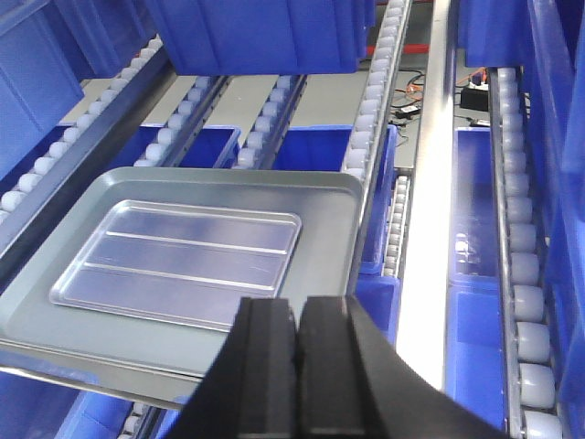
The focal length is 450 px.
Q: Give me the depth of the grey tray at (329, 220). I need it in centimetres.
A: That's 44.6 cm.
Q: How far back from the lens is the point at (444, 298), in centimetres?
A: Roughly 36.2 cm.
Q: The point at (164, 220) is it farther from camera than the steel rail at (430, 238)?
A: Yep
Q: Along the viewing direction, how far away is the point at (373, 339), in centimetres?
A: It's about 9.6 cm away.
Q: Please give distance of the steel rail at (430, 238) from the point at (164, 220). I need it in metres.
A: Around 0.277 m.
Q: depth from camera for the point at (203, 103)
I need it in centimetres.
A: The point at (203, 103) sits about 71.9 cm away.
